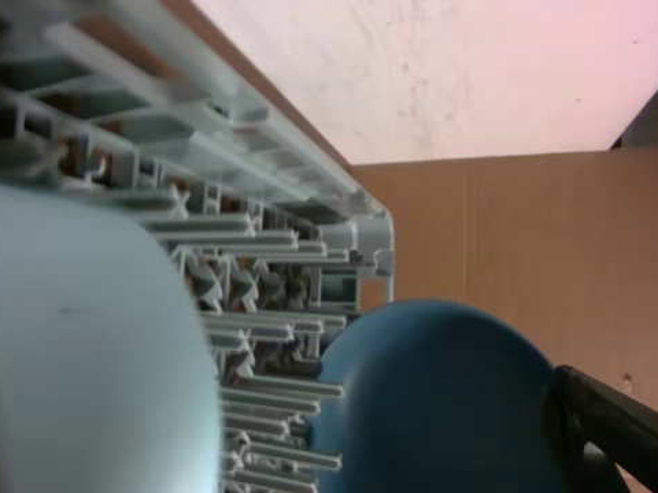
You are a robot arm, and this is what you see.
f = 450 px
Vertical misalignment, gripper frame, to the light blue bowl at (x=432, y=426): how much and which way (centimeters)? Answer: 20.4 centimeters down
is the light blue bowl on the gripper's right side Answer: yep
Advance the TCP 10 centimeters along its approach direction: would it remain short of the light blue bowl? Answer: yep
